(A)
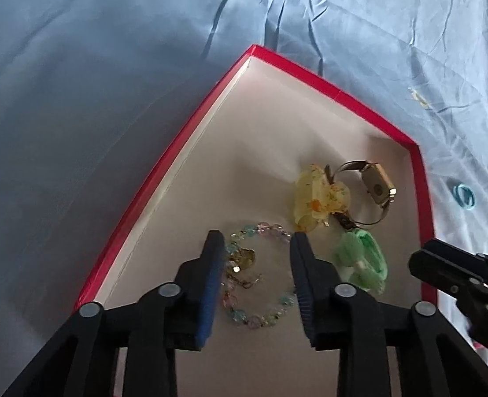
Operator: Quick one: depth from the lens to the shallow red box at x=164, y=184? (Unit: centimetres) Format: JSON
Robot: {"value_cm": 15.3}
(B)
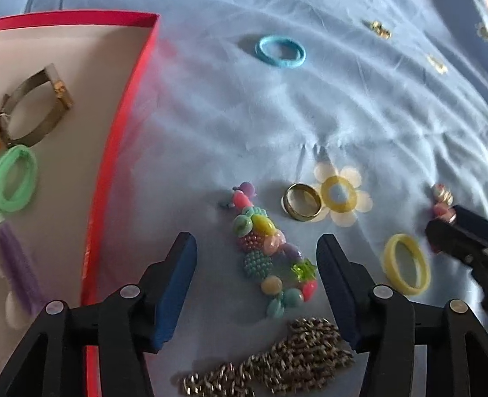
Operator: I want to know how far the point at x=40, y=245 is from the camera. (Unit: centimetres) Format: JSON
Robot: {"value_cm": 10.9}
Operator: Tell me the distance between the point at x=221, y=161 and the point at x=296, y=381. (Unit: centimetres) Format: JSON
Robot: {"value_cm": 12.4}
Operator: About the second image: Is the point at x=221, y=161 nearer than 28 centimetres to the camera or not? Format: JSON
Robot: {"value": true}
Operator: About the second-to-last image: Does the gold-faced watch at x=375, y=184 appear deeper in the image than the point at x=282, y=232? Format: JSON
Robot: {"value": true}
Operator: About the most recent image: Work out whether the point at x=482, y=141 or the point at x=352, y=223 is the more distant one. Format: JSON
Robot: {"value": "point at x=482, y=141"}
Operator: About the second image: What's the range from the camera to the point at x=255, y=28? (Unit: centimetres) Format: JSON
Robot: {"value_cm": 20.7}
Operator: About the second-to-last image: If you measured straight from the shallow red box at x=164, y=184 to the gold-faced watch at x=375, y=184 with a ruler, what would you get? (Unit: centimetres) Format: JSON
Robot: {"value_cm": 16.6}
